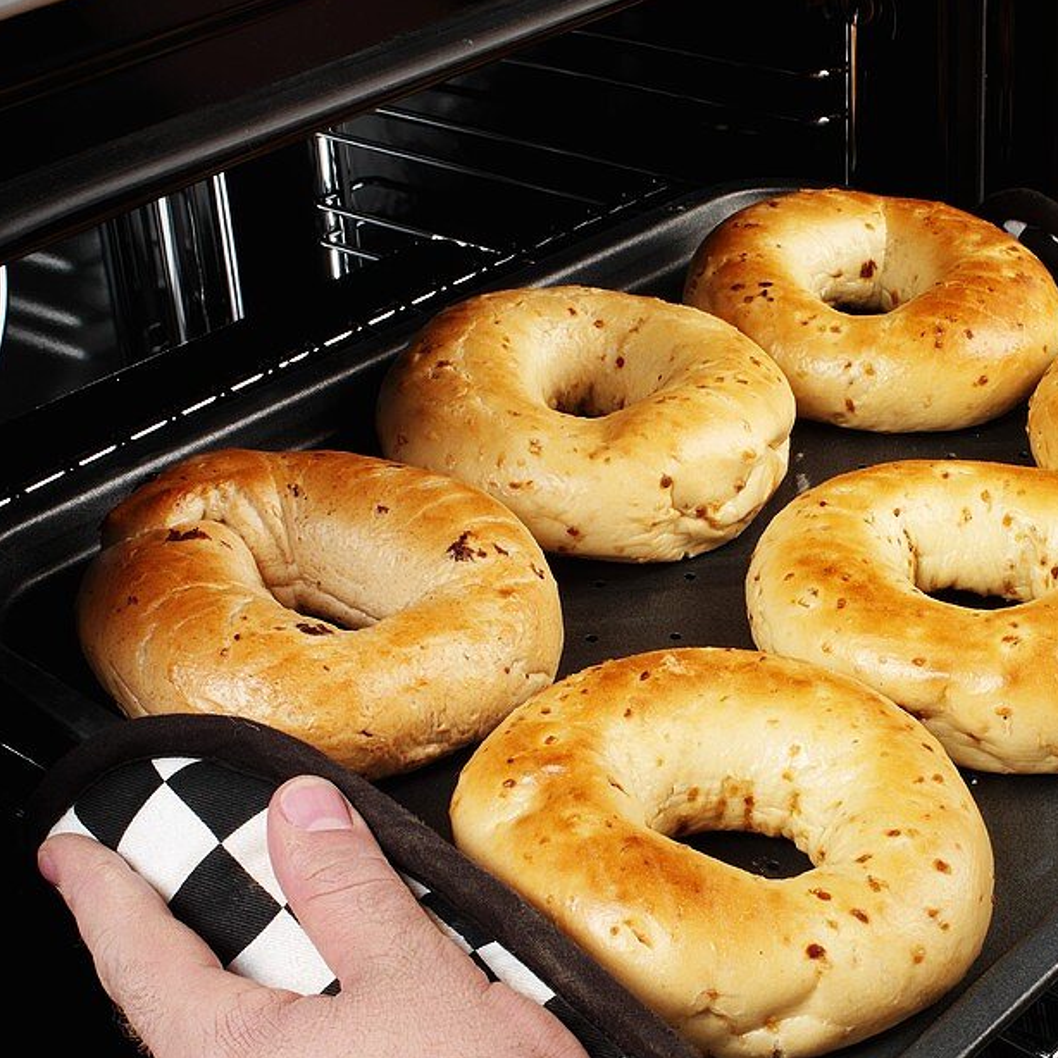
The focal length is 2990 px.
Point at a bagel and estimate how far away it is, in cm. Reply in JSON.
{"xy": [757, 777], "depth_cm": 61.7}
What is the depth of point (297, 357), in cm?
76.5
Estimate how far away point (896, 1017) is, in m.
0.569
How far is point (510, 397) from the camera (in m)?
0.727
